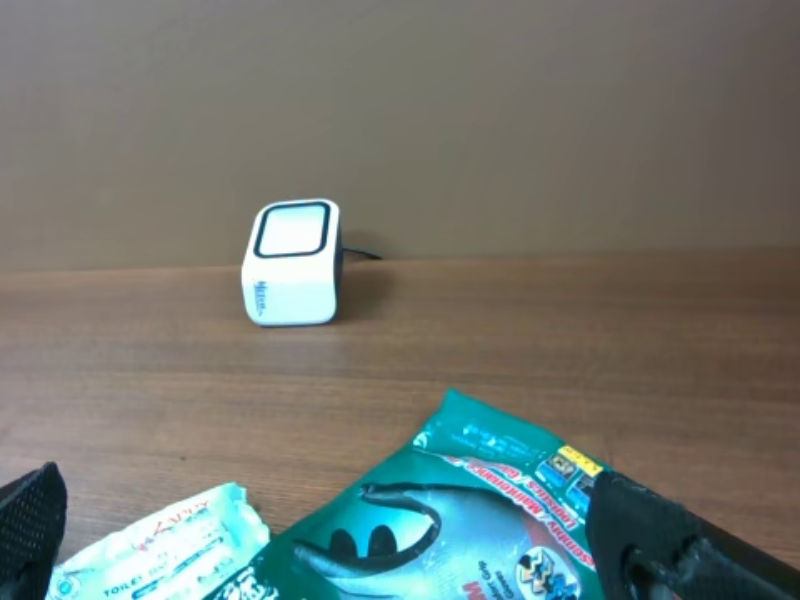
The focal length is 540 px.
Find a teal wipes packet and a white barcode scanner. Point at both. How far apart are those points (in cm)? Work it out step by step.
Teal wipes packet: at (455, 525), depth ≈ 26.4 cm
White barcode scanner: at (292, 264), depth ≈ 50.2 cm
Difference across the image ≈ 17.2 cm
Depth difference = 50.2 - 26.4 = 23.8 cm
Straight-line distance = sqrt(difference across the image^2 + depth difference^2) = sqrt(17.2^2 + 23.8^2) = 29.4 cm
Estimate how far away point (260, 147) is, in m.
0.601
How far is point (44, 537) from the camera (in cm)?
8.8
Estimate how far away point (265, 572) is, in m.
0.245
